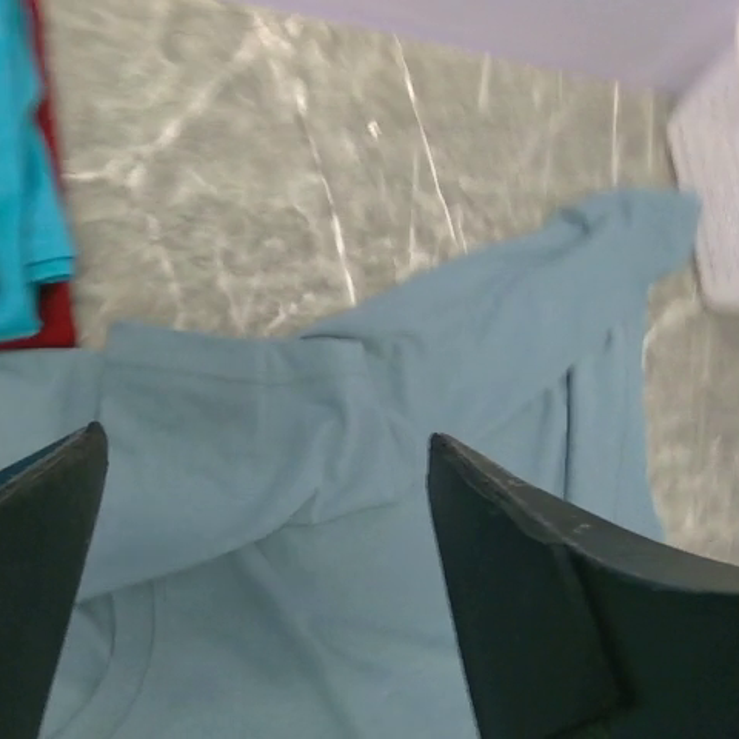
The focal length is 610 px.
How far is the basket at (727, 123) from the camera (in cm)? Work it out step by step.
Physical size ≈ 21.5 cm
Opposite edges: (725, 54), (725, 310)
Size in the image = 310 − 54 = 256 px
Depth = focal length × physical size ÷ size in the image = 610 × 21.5 ÷ 256 = 51.2 cm
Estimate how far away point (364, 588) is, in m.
0.38
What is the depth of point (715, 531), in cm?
49.2
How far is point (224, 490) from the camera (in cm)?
36.4
